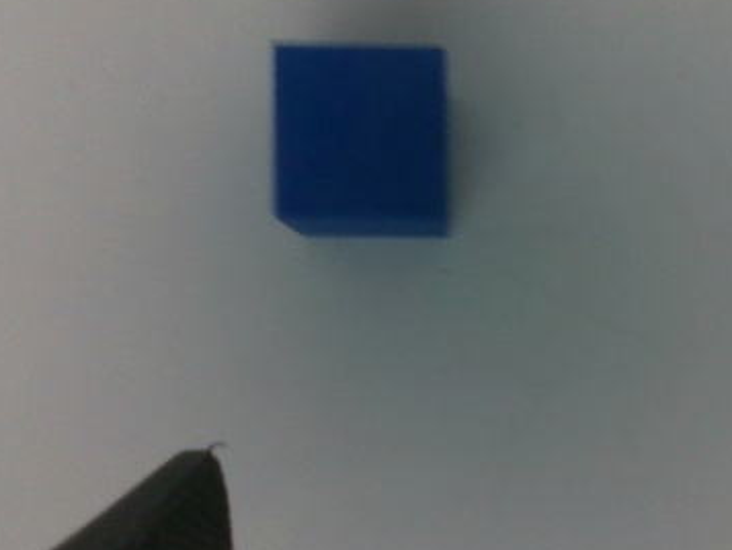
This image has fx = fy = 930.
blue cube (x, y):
(361, 138)
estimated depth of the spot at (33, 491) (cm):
32.0
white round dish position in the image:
White round dish not visible
